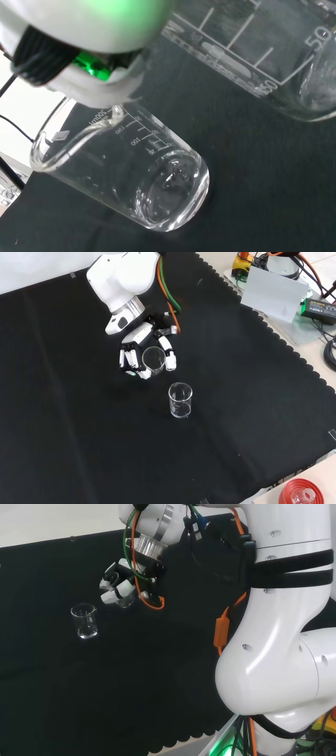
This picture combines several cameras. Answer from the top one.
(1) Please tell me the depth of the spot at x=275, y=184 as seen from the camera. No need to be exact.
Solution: 19 cm.
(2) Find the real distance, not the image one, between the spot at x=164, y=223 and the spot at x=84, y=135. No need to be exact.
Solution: 9 cm.
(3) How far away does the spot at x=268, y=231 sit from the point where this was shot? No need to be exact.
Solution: 17 cm.
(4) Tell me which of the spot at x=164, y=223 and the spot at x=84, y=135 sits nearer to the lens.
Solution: The spot at x=84, y=135.
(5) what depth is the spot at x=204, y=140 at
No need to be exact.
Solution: 25 cm.
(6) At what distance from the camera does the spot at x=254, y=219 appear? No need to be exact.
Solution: 18 cm.
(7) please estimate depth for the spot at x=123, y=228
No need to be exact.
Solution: 25 cm.
